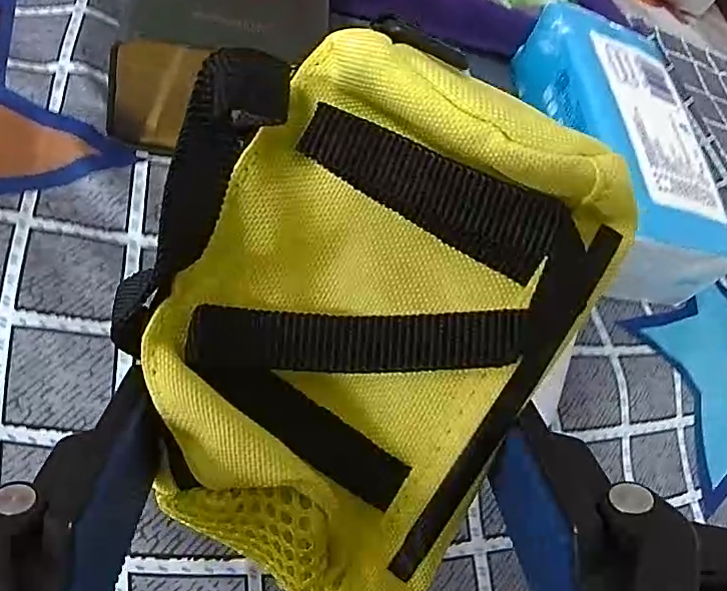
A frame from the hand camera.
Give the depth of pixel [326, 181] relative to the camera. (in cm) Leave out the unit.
9.7

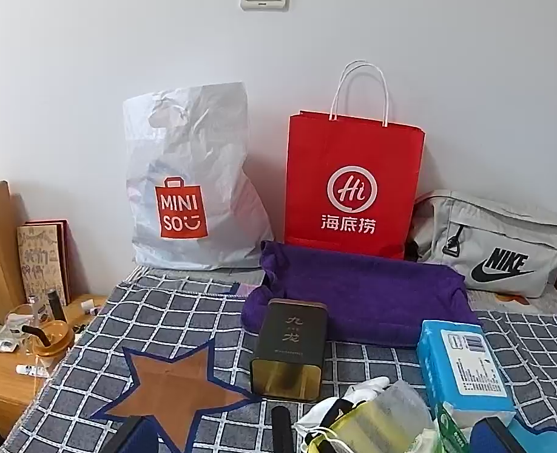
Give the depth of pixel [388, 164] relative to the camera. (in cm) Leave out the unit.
60.8

